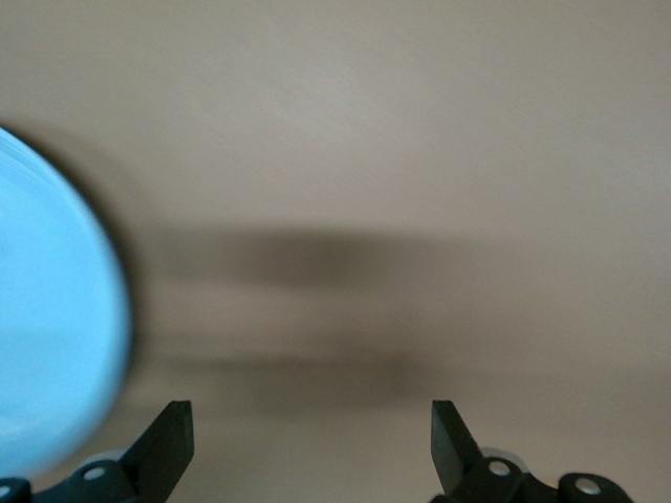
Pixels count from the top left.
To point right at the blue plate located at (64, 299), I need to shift 130 mm left and 36 mm up.
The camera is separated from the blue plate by 205 mm.
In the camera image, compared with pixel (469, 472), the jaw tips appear higher.
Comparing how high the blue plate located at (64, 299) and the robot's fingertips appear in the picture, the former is higher.
